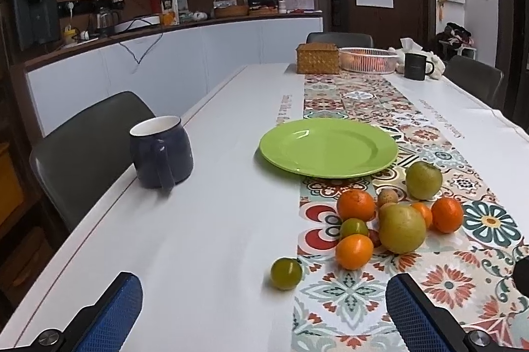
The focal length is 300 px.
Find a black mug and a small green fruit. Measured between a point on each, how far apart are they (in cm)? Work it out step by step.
Black mug: at (416, 65), depth ≈ 91.9 cm
Small green fruit: at (285, 273), depth ≈ 24.8 cm
Gap across the image ≈ 75.6 cm
Depth gap = 91.9 − 24.8 = 67.1 cm
Total distance = √(gap across the image² + depth gap²) = √(75.6² + 67.1²) = 101.1 cm
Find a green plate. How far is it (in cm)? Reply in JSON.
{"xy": [328, 148], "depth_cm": 47.7}
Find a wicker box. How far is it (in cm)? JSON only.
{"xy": [316, 57], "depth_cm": 99.6}
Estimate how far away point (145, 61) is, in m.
1.306
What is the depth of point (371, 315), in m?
0.221
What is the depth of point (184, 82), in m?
1.759
